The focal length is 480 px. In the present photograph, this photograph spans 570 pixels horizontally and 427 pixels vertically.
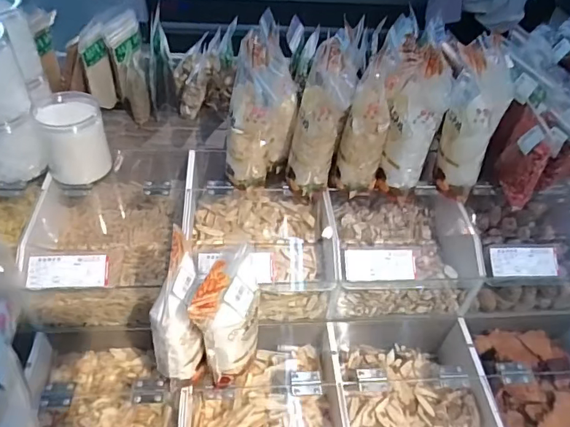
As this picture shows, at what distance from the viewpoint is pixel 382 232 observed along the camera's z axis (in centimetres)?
75.4

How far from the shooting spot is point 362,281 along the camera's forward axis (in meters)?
0.62

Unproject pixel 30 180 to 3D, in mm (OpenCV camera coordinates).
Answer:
(-360, -47, 675)

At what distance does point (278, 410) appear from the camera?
63.3 cm

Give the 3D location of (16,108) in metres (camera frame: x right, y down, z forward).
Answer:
(-0.344, -0.135, 0.613)

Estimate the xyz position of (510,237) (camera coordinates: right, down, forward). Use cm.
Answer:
(36.2, 3.9, 76.6)

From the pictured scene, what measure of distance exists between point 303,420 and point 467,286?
0.950 ft

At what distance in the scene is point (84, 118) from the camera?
0.63 meters

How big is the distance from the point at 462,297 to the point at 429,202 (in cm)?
18.0

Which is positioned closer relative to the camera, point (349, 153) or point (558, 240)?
point (349, 153)

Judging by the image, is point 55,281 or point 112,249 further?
point 112,249

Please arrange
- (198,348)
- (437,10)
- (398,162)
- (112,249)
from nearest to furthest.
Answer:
(198,348) < (398,162) < (112,249) < (437,10)

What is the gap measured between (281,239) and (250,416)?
9.50 inches

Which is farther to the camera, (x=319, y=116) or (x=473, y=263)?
(x=473, y=263)

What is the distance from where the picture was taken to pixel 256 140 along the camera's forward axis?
63.0 centimetres

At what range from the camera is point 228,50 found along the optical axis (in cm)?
75.0

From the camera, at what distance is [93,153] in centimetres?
66.0

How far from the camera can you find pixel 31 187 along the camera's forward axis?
684 millimetres

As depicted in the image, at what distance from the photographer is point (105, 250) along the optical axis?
70.4 cm

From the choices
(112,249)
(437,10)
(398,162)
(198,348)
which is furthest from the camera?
(437,10)

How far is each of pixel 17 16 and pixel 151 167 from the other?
312 millimetres

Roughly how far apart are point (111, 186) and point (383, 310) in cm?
46.4

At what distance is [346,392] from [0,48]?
607mm
